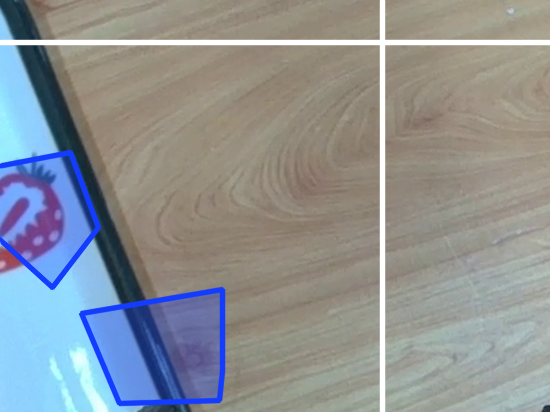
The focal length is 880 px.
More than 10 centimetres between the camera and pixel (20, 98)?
yes
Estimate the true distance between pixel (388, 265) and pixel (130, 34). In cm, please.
about 13.0 centimetres
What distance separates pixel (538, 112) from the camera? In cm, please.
about 34.7 centimetres
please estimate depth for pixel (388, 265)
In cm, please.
about 33.6 centimetres
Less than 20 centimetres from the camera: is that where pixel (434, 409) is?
no
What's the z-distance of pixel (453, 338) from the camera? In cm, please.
about 33.3 centimetres
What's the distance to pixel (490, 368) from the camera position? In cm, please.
about 33.2 centimetres
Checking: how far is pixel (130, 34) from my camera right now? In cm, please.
about 34.4 centimetres
